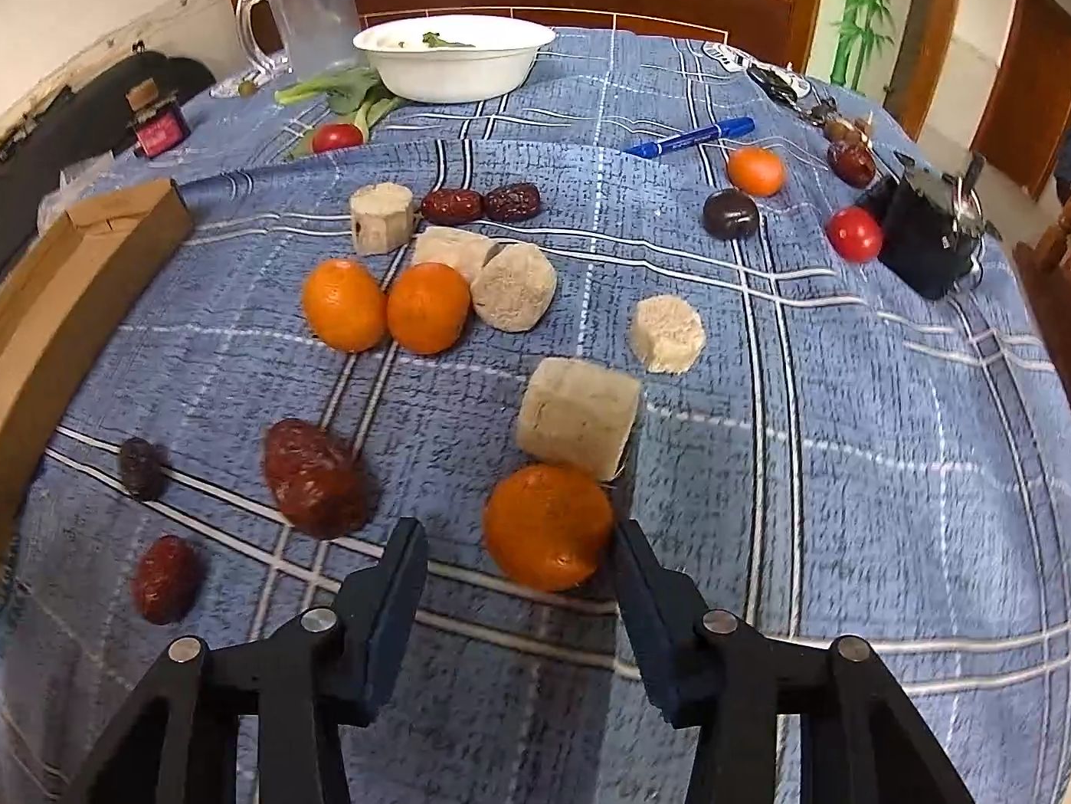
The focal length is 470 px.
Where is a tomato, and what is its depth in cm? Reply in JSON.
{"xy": [856, 236], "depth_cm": 18.0}
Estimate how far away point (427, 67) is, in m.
0.26
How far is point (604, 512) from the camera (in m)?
0.12
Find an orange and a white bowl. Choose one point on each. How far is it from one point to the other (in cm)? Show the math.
Orange: at (549, 520), depth ≈ 11.3 cm
White bowl: at (421, 73), depth ≈ 26.2 cm
Difference in the image plane ≈ 26.8 cm
Depth difference = 26.2 − 11.3 = 14.9 cm
Distance = √(difference in the image plane² + depth difference²) = √(26.8² + 14.9²) = 30.7 cm
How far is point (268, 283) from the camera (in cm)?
20.1
